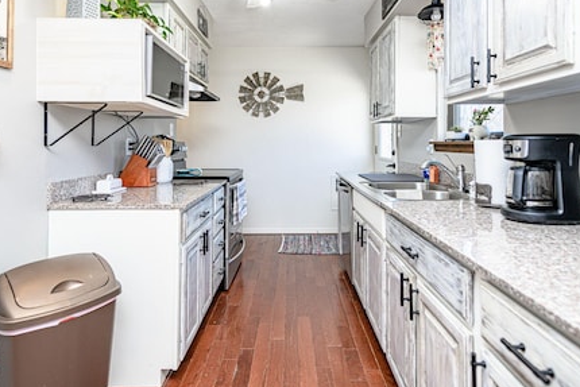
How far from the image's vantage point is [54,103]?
6.16ft

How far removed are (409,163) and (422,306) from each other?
92.3 inches

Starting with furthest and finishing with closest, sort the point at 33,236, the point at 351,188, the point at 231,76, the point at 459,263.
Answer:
the point at 231,76, the point at 351,188, the point at 33,236, the point at 459,263

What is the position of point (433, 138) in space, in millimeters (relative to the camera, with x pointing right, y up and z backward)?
(1171, 454, -2902)

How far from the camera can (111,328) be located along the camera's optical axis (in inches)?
63.1

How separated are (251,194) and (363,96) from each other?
2001mm

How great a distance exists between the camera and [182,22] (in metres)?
2.95

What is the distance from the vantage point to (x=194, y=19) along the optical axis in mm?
3176

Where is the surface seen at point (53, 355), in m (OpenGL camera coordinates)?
(-0.81, -0.55, -1.41)

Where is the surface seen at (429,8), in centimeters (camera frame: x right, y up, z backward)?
(96, 127, -238)

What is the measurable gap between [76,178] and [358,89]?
3.68m

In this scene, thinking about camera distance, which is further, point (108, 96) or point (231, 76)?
point (231, 76)

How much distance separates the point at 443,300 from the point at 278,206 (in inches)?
154

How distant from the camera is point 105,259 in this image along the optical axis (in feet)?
6.07

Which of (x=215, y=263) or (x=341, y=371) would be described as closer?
(x=341, y=371)

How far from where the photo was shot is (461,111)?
104 inches

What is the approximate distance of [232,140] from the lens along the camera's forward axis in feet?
16.4

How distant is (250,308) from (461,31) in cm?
226

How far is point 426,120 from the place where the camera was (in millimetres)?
3070

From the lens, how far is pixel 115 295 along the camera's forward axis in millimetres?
1562

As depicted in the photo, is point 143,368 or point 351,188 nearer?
point 143,368

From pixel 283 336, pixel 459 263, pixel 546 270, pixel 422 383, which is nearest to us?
pixel 546 270

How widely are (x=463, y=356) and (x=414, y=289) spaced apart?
417mm
